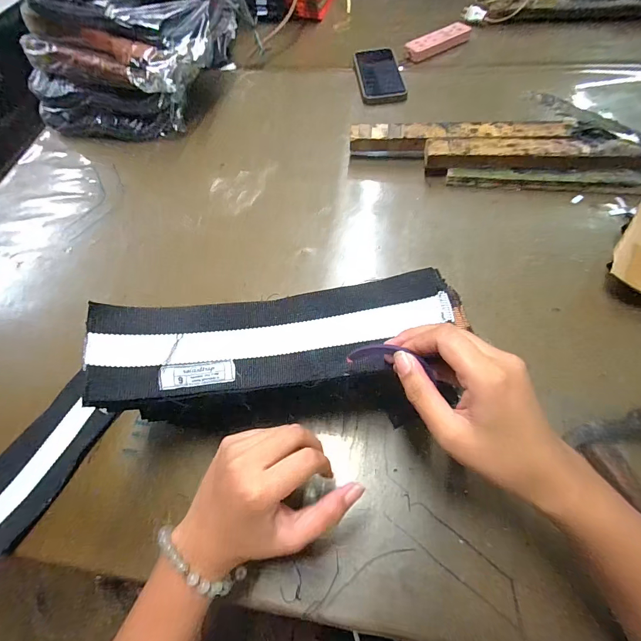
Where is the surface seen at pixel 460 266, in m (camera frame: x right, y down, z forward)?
(0.183, -0.071, 0.469)

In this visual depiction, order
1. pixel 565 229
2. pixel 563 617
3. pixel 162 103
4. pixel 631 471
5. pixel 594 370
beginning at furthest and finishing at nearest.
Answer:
pixel 162 103 > pixel 565 229 > pixel 594 370 > pixel 631 471 > pixel 563 617

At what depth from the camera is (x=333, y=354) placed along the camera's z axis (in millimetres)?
294

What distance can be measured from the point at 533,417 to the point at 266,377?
0.622ft

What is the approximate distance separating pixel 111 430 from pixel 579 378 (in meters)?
0.52

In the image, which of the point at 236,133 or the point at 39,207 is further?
the point at 236,133

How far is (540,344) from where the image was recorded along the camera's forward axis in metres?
0.41

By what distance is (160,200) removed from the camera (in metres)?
0.81

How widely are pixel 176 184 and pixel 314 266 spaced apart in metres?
0.52

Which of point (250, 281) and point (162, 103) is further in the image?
point (162, 103)

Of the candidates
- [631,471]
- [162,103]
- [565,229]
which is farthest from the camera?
[162,103]

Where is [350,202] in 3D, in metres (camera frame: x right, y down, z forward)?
(0.044, -0.177, 0.537)

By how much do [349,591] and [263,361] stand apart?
0.21m

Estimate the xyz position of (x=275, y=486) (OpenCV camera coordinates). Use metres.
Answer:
(-0.029, 0.106, 0.228)

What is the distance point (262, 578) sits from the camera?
317 mm

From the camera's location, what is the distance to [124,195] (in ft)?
2.49

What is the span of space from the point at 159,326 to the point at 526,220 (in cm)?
49.5

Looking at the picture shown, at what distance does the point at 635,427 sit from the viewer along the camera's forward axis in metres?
0.34

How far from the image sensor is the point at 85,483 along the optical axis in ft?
1.22

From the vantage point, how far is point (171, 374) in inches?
11.32

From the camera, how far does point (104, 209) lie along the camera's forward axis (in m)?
0.73

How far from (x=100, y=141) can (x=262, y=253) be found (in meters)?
0.48
